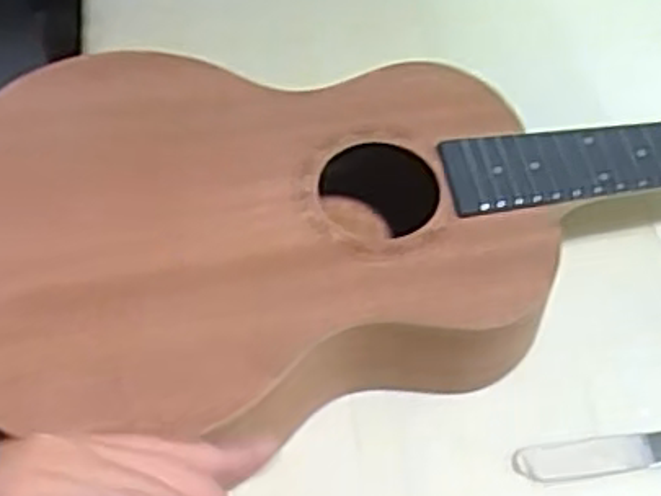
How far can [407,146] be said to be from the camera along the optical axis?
506 mm

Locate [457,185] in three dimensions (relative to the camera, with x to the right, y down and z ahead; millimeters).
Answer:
(66, -32, 490)

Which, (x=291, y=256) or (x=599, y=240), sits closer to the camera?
(x=291, y=256)

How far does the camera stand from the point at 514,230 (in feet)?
1.55

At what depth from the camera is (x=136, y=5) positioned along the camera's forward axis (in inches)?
34.31

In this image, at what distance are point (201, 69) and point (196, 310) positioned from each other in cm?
15.4

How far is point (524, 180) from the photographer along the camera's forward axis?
1.598ft

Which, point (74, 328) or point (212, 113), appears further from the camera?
point (212, 113)

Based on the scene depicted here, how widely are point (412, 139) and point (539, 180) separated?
0.233 ft

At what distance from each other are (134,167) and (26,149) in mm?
52

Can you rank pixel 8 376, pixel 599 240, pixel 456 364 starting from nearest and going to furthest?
pixel 8 376, pixel 456 364, pixel 599 240

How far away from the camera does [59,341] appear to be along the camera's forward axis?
0.44 m

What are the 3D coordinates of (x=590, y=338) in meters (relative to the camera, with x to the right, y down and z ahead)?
(0.140, 0.049, 0.507)

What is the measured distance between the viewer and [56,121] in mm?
503

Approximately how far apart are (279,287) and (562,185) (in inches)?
6.13

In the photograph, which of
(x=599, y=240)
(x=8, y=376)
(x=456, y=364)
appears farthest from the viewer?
(x=599, y=240)

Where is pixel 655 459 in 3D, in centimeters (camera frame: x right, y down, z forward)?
(16.6, 10.9, 47.8)

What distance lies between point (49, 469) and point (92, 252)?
0.20m

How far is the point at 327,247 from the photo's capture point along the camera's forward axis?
468 mm

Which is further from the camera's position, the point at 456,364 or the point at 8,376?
the point at 456,364

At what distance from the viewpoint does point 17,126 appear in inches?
19.72

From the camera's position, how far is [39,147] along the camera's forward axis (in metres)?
0.50

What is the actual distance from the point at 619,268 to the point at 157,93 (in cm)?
27.0
